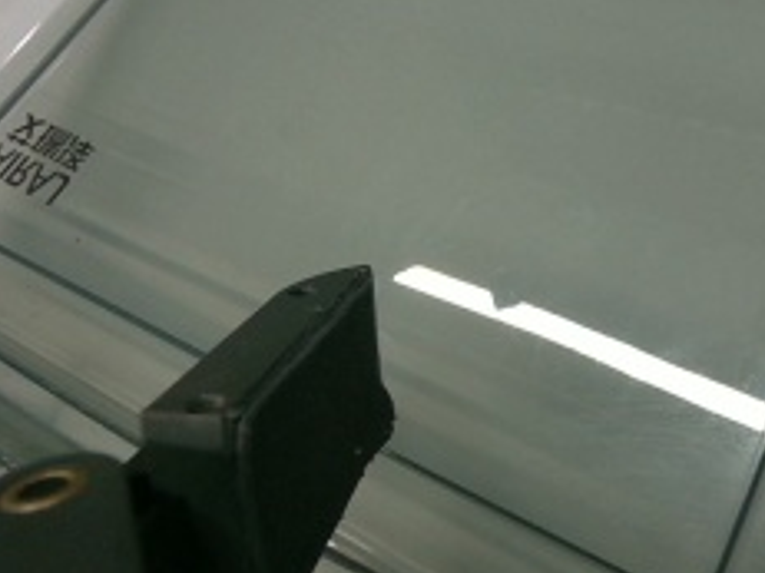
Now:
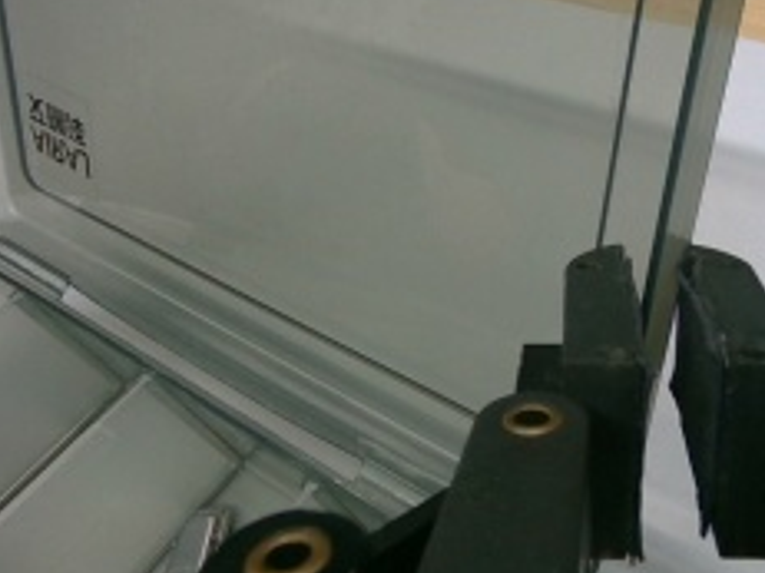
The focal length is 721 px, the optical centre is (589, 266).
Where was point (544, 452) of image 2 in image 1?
on the gripper
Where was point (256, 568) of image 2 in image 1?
on the gripper
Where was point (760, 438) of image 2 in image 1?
on the gripper
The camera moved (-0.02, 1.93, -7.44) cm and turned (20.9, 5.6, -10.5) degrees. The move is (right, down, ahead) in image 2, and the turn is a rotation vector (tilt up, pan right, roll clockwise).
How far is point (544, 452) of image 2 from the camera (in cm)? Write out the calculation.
Match in image 1: it moves with the camera, so can't triangulate
Depth ~ 6.8 cm
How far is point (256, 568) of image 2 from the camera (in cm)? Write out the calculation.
Match in image 1: it moves with the camera, so can't triangulate
Depth ~ 5.7 cm
